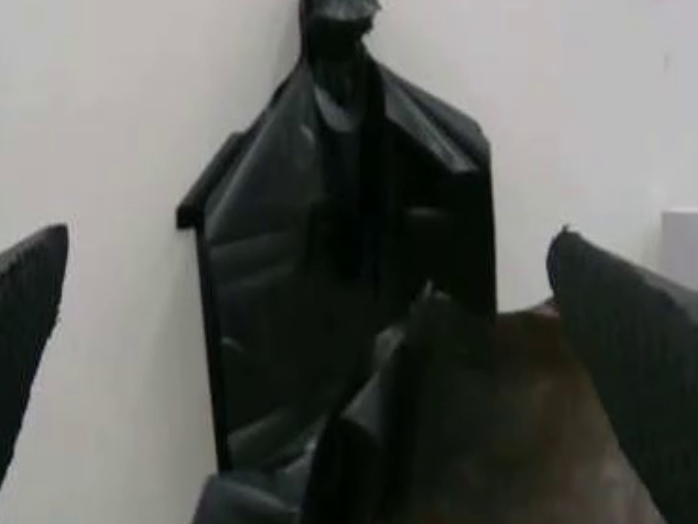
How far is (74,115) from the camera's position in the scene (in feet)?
1.624

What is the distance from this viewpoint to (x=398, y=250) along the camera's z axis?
1.943 feet

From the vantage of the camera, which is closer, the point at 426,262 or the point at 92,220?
the point at 92,220

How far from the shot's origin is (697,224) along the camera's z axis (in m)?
0.735

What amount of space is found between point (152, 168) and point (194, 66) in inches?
3.14

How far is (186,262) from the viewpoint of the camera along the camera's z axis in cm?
54.3

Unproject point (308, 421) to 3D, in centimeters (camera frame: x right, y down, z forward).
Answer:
(-3.9, 11.0, 56.2)

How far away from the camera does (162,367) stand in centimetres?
53.8

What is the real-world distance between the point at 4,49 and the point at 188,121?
16.2 cm

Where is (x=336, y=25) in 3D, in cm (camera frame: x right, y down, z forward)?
(-1.2, -15.9, 54.5)

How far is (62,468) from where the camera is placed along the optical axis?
50.3 centimetres

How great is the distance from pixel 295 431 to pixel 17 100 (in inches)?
12.84

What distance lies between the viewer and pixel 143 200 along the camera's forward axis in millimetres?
525

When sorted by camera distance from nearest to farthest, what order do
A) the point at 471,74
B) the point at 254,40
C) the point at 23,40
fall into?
the point at 23,40
the point at 254,40
the point at 471,74

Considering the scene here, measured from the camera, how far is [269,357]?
1.774 feet

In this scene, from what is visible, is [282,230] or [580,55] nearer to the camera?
[282,230]

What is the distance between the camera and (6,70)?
47.0 centimetres

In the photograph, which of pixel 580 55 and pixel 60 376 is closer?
pixel 60 376

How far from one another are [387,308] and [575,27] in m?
0.340

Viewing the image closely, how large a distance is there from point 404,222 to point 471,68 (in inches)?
6.53

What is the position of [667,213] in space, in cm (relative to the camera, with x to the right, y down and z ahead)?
(36.5, -4.3, 76.9)

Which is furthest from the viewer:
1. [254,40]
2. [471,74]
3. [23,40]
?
[471,74]

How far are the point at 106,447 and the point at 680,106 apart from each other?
0.717m
